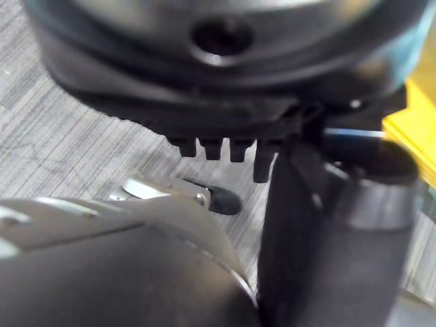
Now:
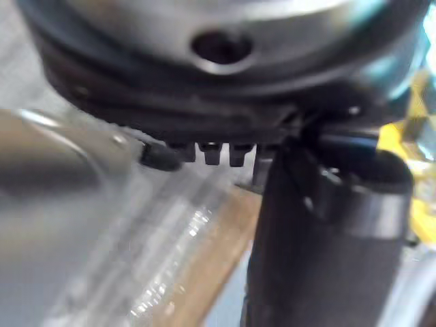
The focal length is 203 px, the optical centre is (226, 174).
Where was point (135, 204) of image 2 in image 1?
hidden
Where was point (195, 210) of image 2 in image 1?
hidden
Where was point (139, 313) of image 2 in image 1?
out of view
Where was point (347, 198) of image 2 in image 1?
on the gripper
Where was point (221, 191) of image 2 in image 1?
hidden
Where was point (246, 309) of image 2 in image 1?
on the gripper
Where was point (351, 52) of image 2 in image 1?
on the gripper
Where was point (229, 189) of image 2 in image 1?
hidden
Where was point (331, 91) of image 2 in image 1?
on the gripper
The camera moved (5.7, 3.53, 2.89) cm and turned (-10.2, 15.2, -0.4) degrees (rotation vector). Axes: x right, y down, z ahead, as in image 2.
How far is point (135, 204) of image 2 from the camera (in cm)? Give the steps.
In image 1: hidden, so can't triangulate
Estimated depth ≈ 57.3 cm
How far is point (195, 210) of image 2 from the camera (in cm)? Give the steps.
In image 1: hidden, so can't triangulate
Estimated depth ≈ 65.8 cm
